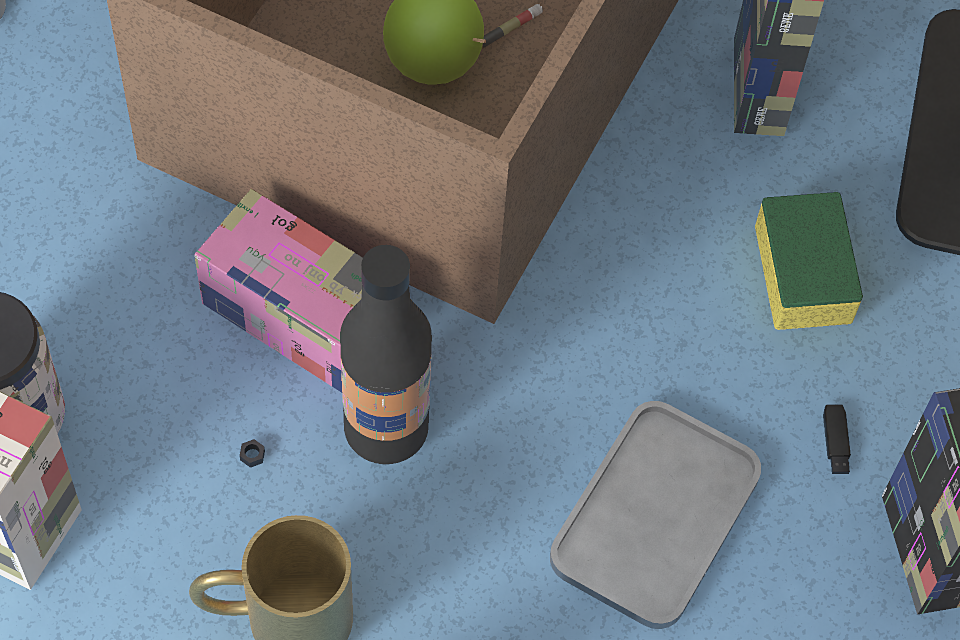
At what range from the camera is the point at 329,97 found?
142.7 centimetres

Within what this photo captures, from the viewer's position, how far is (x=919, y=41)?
5.625ft

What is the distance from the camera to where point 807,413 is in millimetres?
1558

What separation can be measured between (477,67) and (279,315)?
0.963ft

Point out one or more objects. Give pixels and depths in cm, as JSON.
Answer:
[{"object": "box", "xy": [281, 283], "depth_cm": 150.8}, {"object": "mug", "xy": [288, 582], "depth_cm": 148.0}]

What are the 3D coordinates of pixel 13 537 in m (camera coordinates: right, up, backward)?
(-0.300, -0.140, -1.398)

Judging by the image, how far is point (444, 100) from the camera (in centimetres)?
166.9

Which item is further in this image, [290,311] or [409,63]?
[409,63]

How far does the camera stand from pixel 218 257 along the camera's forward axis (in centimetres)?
151.6

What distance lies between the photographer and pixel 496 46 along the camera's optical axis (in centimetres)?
169.4

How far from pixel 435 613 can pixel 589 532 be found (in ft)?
0.399

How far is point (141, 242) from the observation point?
5.263ft

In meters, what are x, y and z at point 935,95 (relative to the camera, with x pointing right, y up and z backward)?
(0.351, 0.173, -1.679)

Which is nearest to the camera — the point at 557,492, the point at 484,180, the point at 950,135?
the point at 484,180

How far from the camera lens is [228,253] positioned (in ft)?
4.979

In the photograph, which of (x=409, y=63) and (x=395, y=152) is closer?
(x=395, y=152)

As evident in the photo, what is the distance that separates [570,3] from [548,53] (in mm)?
51

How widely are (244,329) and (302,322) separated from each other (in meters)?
0.089
